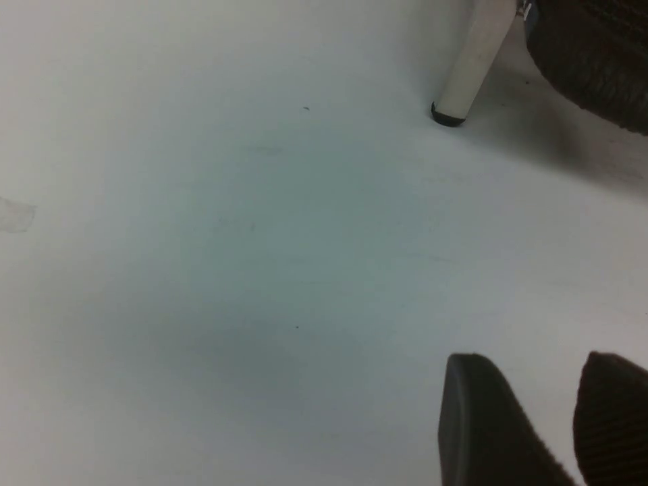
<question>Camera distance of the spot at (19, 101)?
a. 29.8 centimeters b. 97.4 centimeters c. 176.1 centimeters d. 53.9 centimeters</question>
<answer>a</answer>
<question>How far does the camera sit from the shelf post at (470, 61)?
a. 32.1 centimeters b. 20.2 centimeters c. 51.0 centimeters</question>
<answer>a</answer>
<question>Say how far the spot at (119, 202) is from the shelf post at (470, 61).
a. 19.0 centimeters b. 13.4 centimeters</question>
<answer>a</answer>
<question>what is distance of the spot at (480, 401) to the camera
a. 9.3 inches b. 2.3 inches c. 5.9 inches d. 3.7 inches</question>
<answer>d</answer>
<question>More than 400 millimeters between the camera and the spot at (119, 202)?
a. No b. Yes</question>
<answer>a</answer>
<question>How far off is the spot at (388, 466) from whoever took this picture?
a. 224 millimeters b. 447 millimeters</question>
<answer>a</answer>
